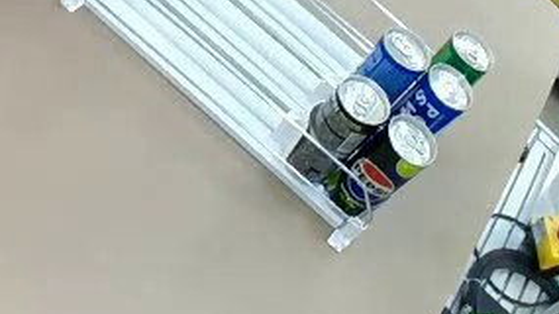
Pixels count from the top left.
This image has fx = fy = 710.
Looking at the picture, what's the actual width of the dark can at 354,112 in cm? Leave out the unit.
5
Could you estimate how far the rack at 254,48 is from the camera in cm? Leave out the unit.
76
